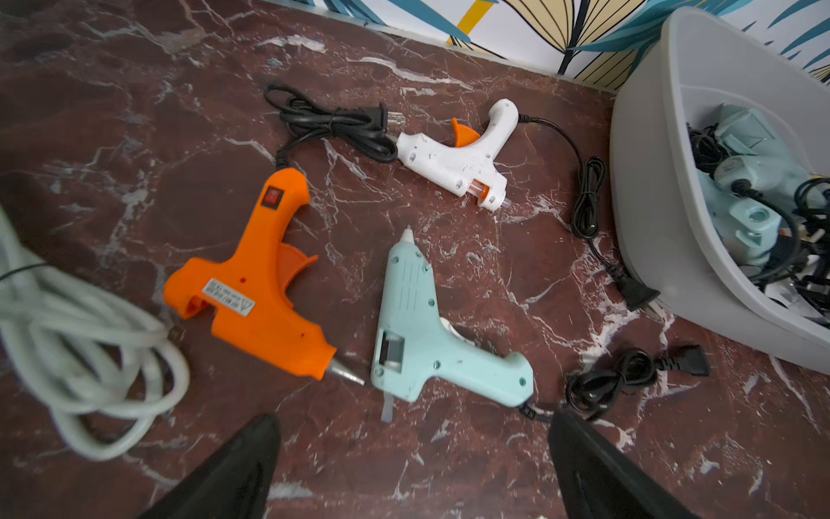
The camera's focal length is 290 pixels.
Does the orange glue gun near [240, 285] lie left or right of the jaws? Tell me briefly.
From what I can see, left.
Up or down from the gripper's aim in the wrist cam: how far to the white glue gun near [459, 168]? Tell me briefly.
Approximately 4.0cm up.
How far must the fingertips go to be at the pale teal glue gun near [422, 350]? Tell me briefly.
approx 9.7cm
How far does the TCP still need to travel forward to reach the level of the orange glue gun near [240, 285]? Tell me briefly.
Estimated 8.7cm.
30cm forward along the gripper axis — would that still leave it short of the white glue gun near [459, 168]? Reply YES or NO.
NO.
Where does the white glue gun near [459, 168] sit, left or right, with respect to the gripper? Tell me briefly.
right
